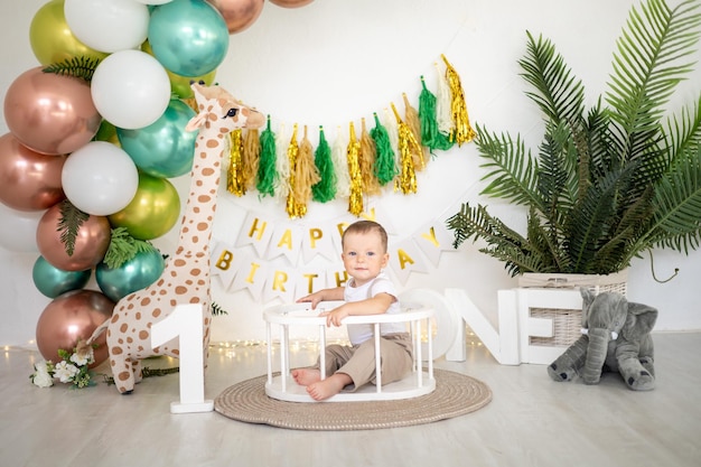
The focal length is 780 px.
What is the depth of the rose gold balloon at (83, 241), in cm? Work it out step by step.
Endpoints: (35, 236), (110, 236)
Physical span: about 26.5 cm
Apparent span = 110 - 35 = 75 px
Distance from the camera = focal length * physical span / apparent span = 780 * 26.5 / 75 = 275.6 cm
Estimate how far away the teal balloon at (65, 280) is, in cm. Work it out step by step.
Endpoints: (32, 267), (87, 282)
Physical span: about 21.6 cm
Apparent span = sqrt((87 - 32)^2 + (282 - 267)^2) = 57 px
Distance from the camera = focal length * physical span / apparent span = 780 * 21.6 / 57 = 295.6 cm
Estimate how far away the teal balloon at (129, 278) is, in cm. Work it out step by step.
Endpoints: (99, 287), (162, 255)
Physical span: about 26.1 cm
Apparent span = sqrt((162 - 99)^2 + (287 - 255)^2) = 71 px
Distance from the camera = focal length * physical span / apparent span = 780 * 26.1 / 71 = 286.7 cm
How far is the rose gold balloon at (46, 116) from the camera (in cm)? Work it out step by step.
Endpoints: (4, 116), (101, 116)
Physical span: about 32.9 cm
Apparent span = 101 - 4 = 97 px
Distance from the camera = focal length * physical span / apparent span = 780 * 32.9 / 97 = 264.6 cm
